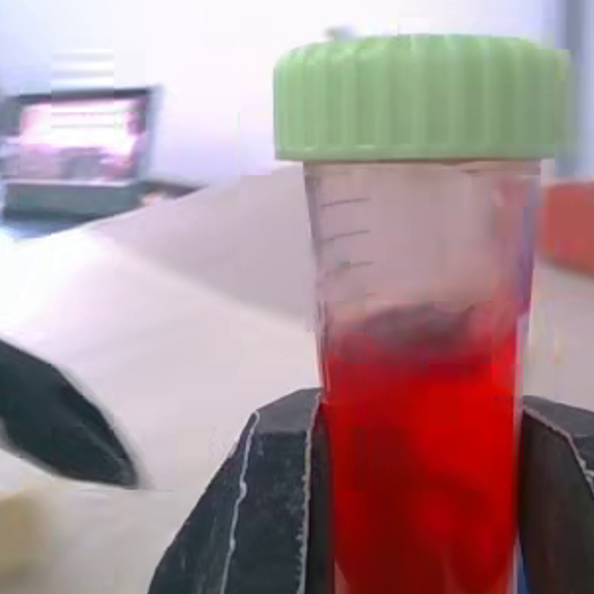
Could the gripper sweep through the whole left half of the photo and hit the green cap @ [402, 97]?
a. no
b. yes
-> a
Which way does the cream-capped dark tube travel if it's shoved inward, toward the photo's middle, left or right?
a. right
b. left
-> b
